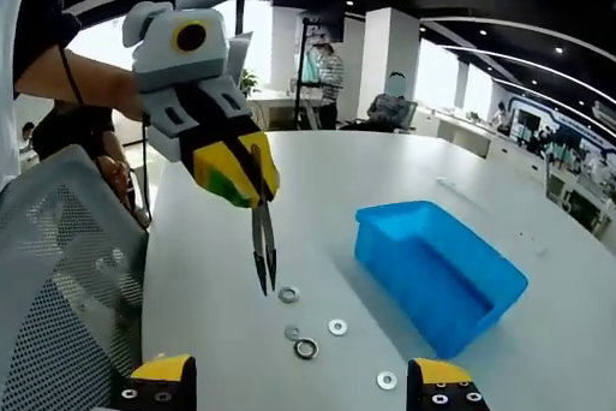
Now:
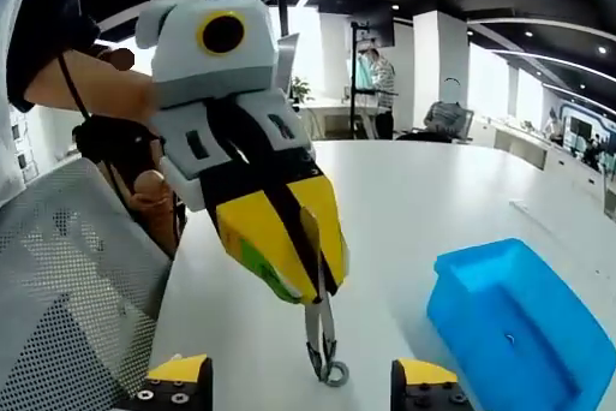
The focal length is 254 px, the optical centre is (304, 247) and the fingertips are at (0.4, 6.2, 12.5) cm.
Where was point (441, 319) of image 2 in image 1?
[366, 257]
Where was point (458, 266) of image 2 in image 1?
[376, 218]
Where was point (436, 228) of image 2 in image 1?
[365, 199]
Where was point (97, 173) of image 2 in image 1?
[85, 156]
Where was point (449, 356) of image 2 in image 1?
[376, 284]
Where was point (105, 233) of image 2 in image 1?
[92, 207]
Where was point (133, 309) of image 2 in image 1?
[120, 273]
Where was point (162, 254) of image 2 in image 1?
[137, 225]
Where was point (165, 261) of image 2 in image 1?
[140, 232]
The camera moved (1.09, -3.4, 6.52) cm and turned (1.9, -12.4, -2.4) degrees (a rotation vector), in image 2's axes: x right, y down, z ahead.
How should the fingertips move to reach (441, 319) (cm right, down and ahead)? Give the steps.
In image 1: (366, 257)
Lens distortion: too large to triangulate
Estimated depth ≈ 16.9 cm
Right of the camera ≈ 10.5 cm
Down from the camera ≈ 5.5 cm
From the fingertips = (right, down, depth) - fingertips = (10.5, 5.5, 16.9) - (0.4, 6.2, 12.5) = (10.1, -0.7, 4.4) cm
Between the fingers? no
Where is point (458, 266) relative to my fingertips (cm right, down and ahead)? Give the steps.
In image 1: (376, 218)
Lens distortion: too large to triangulate
Estimated depth ≈ 17.2 cm
Right of the camera ≈ 12.0 cm
Down from the camera ≈ 1.5 cm
From the fingertips = (right, down, depth) - fingertips = (12.0, 1.5, 17.2) - (0.4, 6.2, 12.5) = (11.6, -4.7, 4.7) cm
Between the fingers? no
